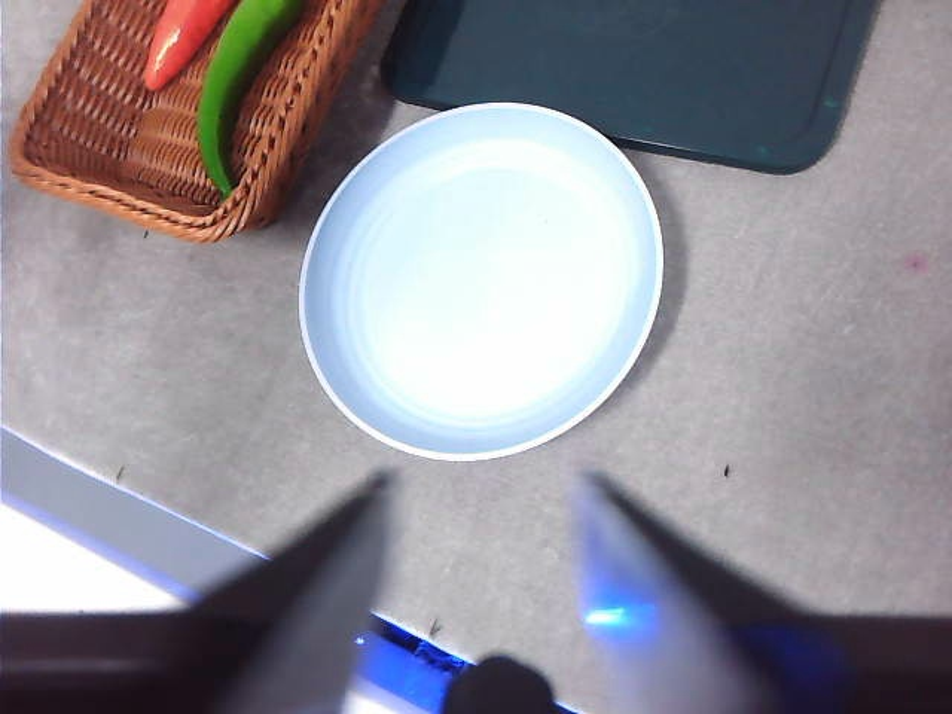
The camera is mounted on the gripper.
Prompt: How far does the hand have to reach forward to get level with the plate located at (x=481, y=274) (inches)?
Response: 10.3

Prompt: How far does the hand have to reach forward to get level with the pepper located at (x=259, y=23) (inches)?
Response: 14.0

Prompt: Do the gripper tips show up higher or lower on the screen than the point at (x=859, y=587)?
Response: higher

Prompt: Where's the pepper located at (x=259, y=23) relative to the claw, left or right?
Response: left

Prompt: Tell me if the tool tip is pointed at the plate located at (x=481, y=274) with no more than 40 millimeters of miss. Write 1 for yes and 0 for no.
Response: 1

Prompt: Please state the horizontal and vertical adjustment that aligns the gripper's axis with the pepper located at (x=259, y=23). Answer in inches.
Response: 5.5 to the left, then 4.4 up

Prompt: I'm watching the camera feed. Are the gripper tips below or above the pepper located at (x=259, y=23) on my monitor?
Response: below

